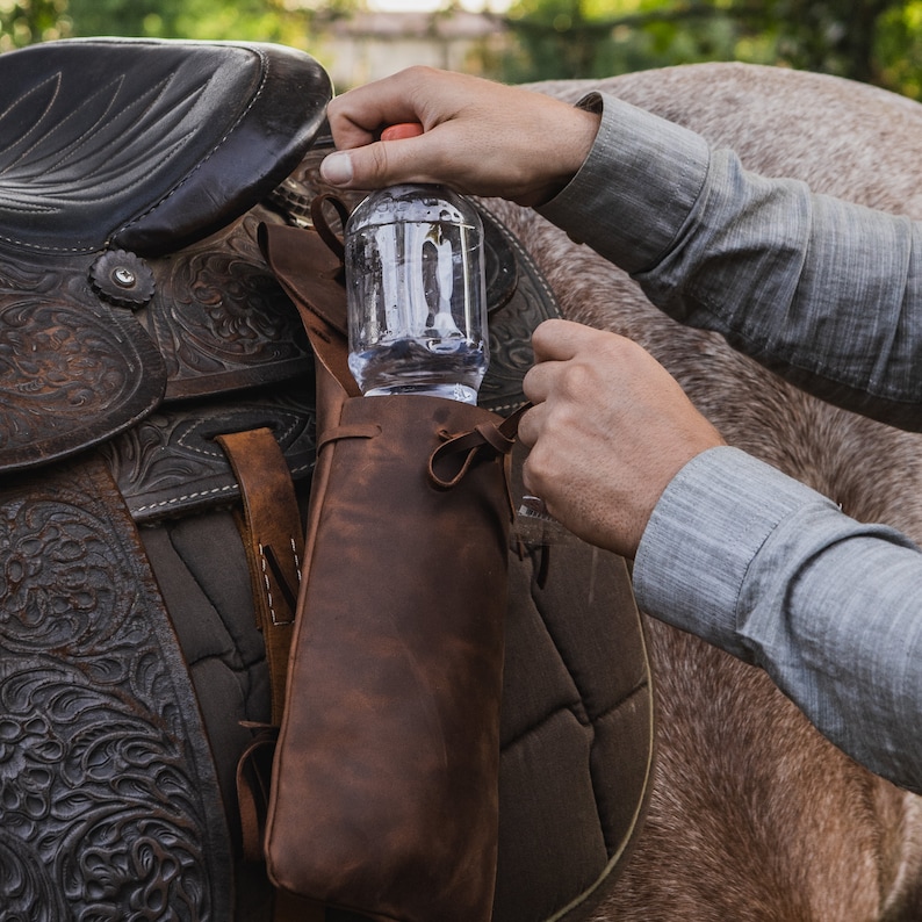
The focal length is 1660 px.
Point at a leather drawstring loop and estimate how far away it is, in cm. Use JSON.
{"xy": [473, 448], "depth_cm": 77.5}
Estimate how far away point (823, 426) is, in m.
1.070
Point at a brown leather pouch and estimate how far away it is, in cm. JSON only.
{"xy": [389, 640], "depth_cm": 75.0}
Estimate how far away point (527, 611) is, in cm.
90.9
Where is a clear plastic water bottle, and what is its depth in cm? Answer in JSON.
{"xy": [417, 294], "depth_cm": 82.6}
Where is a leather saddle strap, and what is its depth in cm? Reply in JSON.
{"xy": [269, 545], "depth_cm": 83.0}
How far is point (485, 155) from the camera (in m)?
0.827
